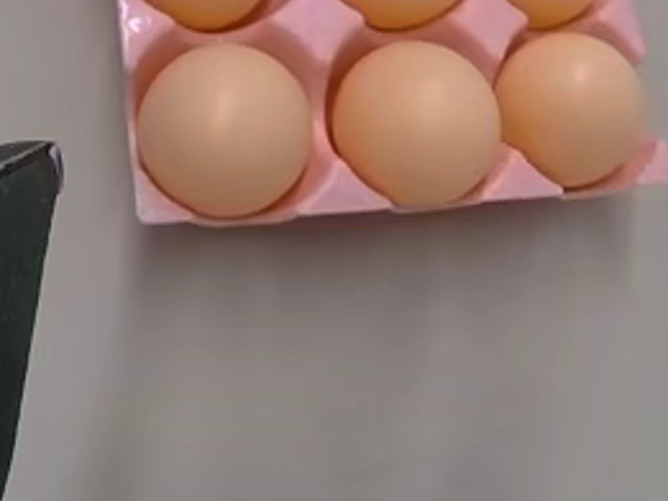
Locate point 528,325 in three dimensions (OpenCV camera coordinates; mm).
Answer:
(50, 19, 264)

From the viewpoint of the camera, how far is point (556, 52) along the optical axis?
0.25m

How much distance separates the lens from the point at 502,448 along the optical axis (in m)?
0.25

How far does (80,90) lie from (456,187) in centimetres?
9.7

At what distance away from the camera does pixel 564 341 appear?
0.27 meters

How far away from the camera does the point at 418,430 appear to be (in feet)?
0.81

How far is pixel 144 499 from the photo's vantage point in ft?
0.74

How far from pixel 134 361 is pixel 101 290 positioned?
18 millimetres

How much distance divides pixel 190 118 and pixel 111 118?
4.5 cm

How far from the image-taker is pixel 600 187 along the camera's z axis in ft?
0.85

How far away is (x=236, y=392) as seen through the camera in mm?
238

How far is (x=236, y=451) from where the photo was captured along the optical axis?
0.768ft

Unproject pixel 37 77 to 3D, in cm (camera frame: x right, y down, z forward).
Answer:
(-7.4, -4.3, 24.8)

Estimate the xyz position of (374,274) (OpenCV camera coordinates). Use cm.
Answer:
(1.0, 0.6, 25.7)

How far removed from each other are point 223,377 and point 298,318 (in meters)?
0.02

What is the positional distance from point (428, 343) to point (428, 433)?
22mm

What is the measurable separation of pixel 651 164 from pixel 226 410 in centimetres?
12.3

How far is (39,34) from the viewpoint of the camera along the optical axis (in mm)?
252
